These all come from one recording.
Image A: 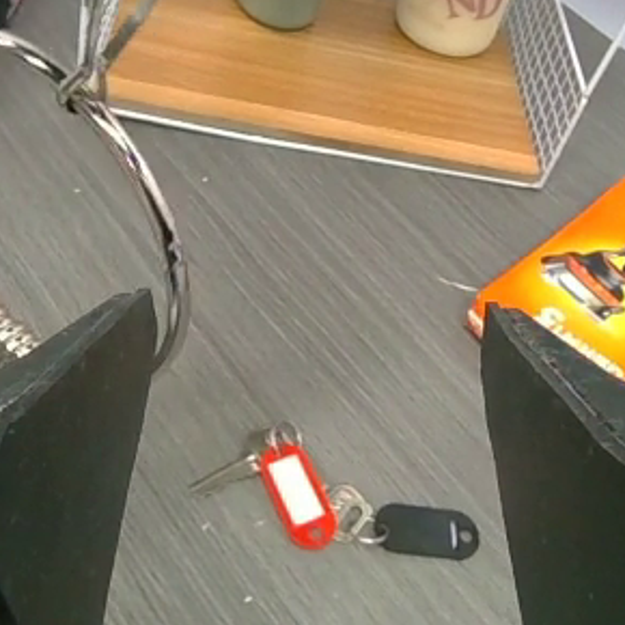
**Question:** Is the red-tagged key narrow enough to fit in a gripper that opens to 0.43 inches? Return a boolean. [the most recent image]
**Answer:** false

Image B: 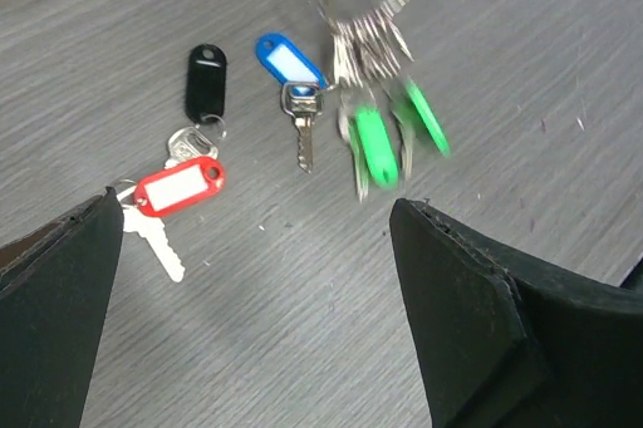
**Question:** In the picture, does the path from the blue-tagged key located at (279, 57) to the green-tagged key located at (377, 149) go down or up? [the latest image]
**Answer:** down

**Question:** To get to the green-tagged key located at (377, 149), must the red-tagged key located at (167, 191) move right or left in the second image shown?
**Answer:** right

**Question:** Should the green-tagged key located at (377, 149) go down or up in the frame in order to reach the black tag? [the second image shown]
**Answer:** up

